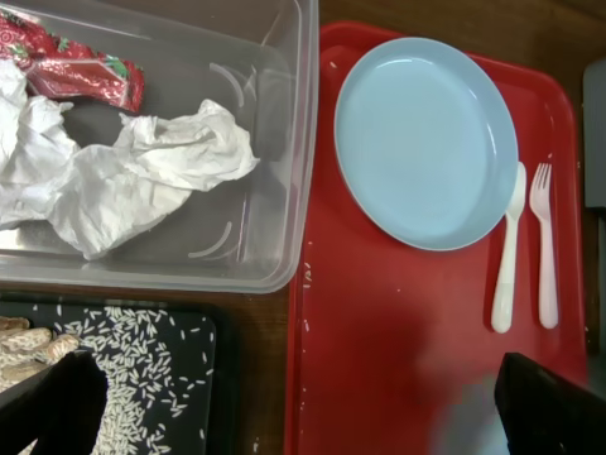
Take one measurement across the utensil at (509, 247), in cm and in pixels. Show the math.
True size ≈ 15.9 cm
Edges: (500, 333), (519, 163)
Apparent size = √((519 - 500)² + (333 - 163)²) = 171 px
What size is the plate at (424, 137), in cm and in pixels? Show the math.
True size ≈ 18.3 cm
Edges: (426, 39), (426, 249)
Apparent size = 249 - 39 = 210 px
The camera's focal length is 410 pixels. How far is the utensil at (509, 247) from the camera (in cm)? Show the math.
Depth = focal length · true size / apparent size = 410 · 15.9 / 171 = 38.1 cm
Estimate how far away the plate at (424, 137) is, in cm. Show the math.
Depth = focal length · true size / apparent size = 410 · 18.3 / 210 = 35.7 cm
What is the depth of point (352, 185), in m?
0.335
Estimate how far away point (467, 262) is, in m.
0.370
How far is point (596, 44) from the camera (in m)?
0.467
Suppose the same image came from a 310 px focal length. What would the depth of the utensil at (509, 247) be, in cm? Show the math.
Depth = focal length · true size / apparent size = 310 · 15.9 / 171 = 28.8 cm
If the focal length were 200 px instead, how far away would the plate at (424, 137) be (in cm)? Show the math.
Depth = focal length · true size / apparent size = 200 · 18.3 / 210 = 17.4 cm
